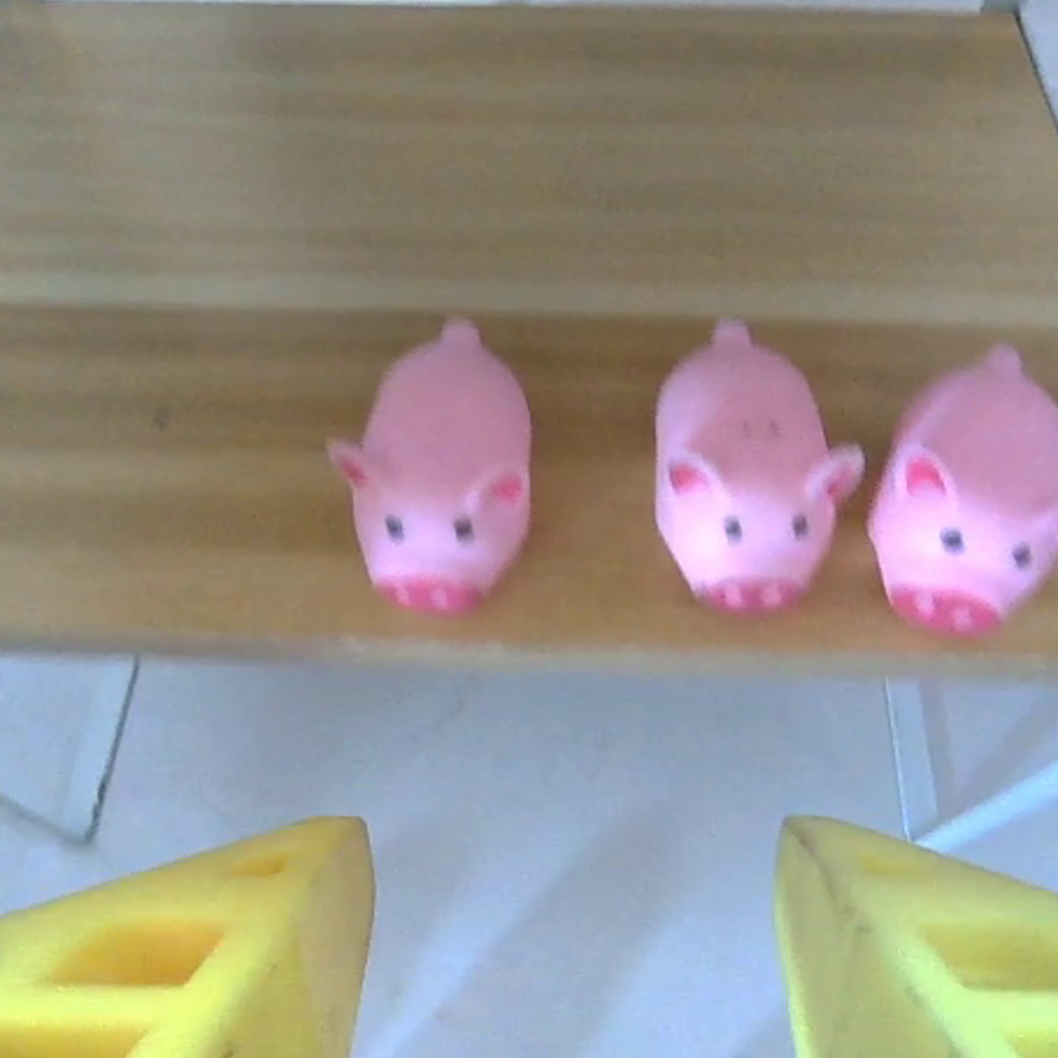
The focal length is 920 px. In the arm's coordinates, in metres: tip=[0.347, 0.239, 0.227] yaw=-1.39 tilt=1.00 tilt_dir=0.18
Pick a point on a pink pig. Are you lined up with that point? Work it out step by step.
Pink pig: at (435, 473)
Spot straight below the gripper: (562, 1001)
Offset right in the picture ≈ -0.023 m
Offset up in the picture ≈ 0.066 m
Picture right, in the arm's axes = (cos(yaw), sin(yaw)) = (cos(-1.39), sin(-1.39)) = (0.180, -0.984)
Picture up, in the arm's axes = (-sin(yaw), cos(yaw)) = (0.984, 0.180)
Move = offset right * picture right + offset up * picture up = -0.023 * (0.180, -0.984) + 0.066 * (0.984, 0.180) = (0.061, 0.035) m
Target = tip + move = (0.347, 0.239) + (0.061, 0.035) = (0.408, 0.274) m
Length of the move = sqrt(0.061^2 + 0.035^2) = 0.070 m
Lined up (within 0.02 m)? 0.070 >= 0.02, so no
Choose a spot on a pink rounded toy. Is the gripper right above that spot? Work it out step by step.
Pink rounded toy: at (749, 484)
Spot straight below the gripper: (562, 1001)
Offset right in the picture ≈ 0.028 m
Offset up in the picture ≈ 0.065 m
Picture right, in the arm's axes = (cos(yaw), sin(yaw)) = (cos(-1.39), sin(-1.39)) = (0.180, -0.984)
Picture up, in the arm's axes = (-sin(yaw), cos(yaw)) = (0.984, 0.180)
Move = offset right * picture right + offset up * picture up = 0.028 * (0.180, -0.984) + 0.065 * (0.984, 0.180) = (0.069, -0.016) m
Target = tip + move = (0.347, 0.239) + (0.069, -0.016) = (0.416, 0.223) m
Length of the move = sqrt(0.069^2 + (-0.016)^2) = 0.071 m
Lined up (within 0.02 m)? 0.071 >= 0.02, so no
